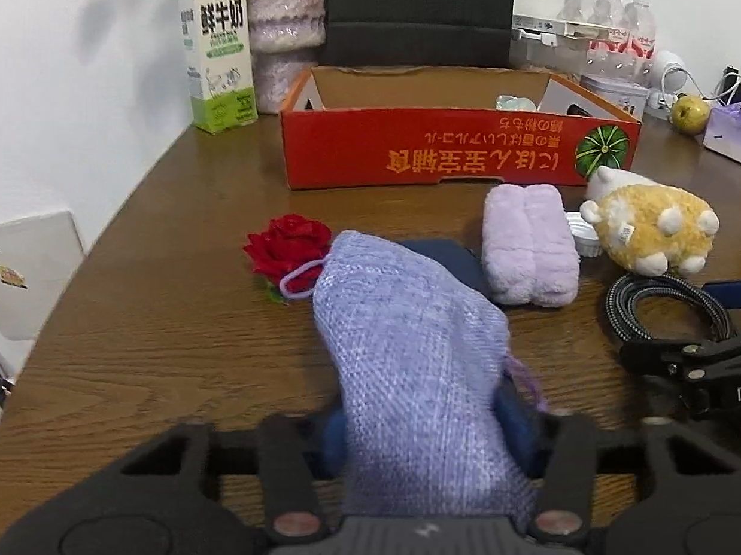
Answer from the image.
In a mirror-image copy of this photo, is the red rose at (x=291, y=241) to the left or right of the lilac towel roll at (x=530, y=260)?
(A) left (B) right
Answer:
B
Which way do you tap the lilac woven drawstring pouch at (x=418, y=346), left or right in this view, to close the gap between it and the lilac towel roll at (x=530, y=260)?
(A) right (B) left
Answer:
A
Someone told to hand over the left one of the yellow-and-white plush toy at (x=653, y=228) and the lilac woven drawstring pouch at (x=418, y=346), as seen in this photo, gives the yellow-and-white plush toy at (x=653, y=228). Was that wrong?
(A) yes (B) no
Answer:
A
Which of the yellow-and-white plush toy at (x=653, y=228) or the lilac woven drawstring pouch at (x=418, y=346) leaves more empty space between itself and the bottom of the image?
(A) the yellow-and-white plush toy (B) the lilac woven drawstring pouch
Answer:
A
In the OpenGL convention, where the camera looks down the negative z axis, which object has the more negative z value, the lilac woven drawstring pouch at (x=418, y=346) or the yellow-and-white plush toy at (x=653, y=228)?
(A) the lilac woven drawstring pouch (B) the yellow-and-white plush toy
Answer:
B
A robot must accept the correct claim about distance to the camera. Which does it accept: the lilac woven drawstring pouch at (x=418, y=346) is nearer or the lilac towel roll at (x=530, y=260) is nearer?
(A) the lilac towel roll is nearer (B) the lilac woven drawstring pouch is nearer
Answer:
B
